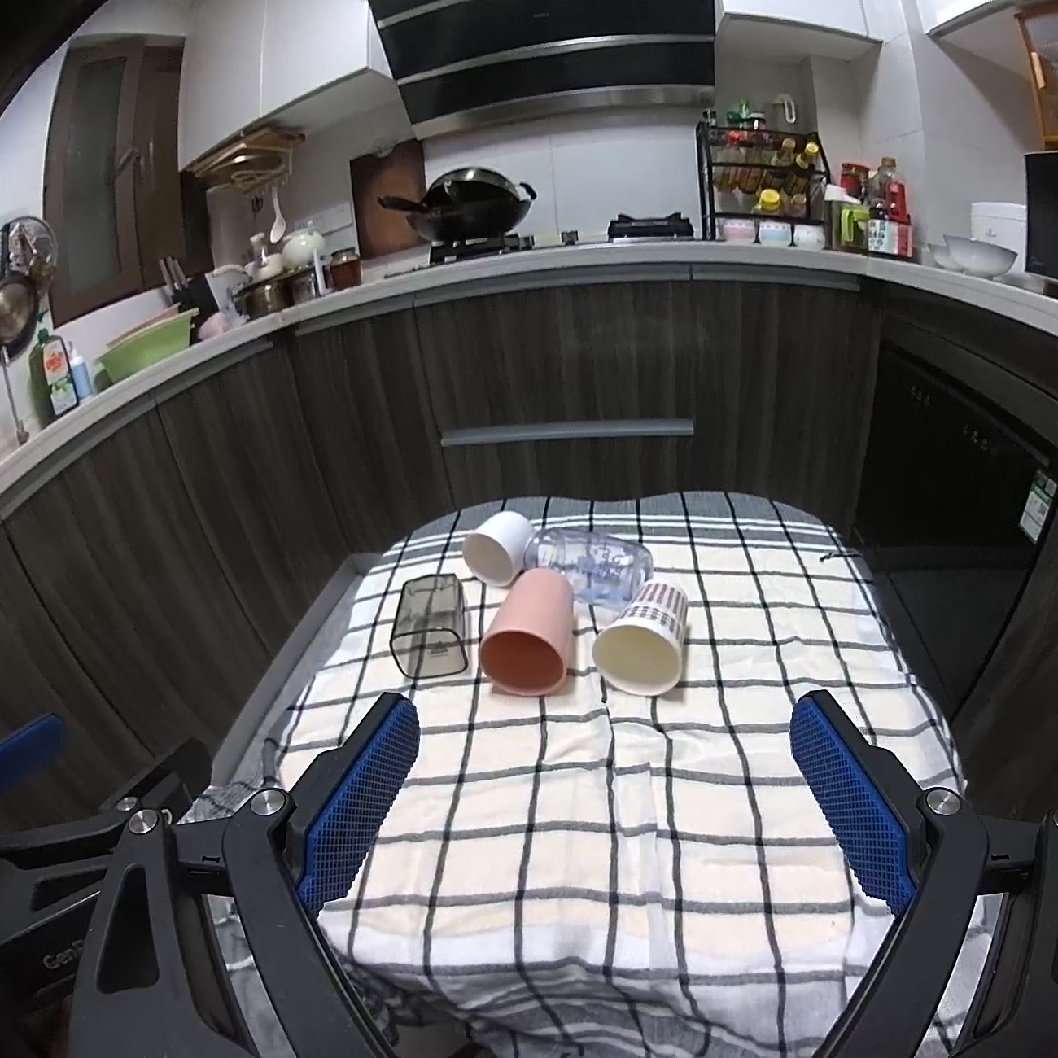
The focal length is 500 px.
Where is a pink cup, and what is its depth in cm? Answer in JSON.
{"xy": [528, 631], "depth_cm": 38.7}
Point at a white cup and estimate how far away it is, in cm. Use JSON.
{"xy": [497, 548], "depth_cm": 52.2}
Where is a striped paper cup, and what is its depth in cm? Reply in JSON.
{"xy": [646, 640], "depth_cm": 38.9}
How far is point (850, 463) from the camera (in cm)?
108.2
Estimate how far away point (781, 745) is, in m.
0.36
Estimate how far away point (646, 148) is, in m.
1.13
